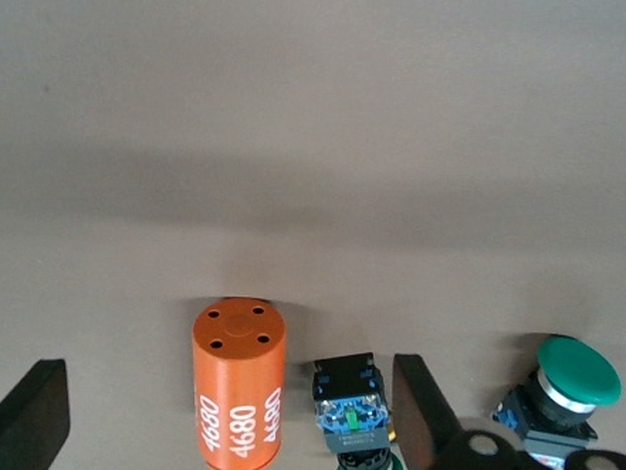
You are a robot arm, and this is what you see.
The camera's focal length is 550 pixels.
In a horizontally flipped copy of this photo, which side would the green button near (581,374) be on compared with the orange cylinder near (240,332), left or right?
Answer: left
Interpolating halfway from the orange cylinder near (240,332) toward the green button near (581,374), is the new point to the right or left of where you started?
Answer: right
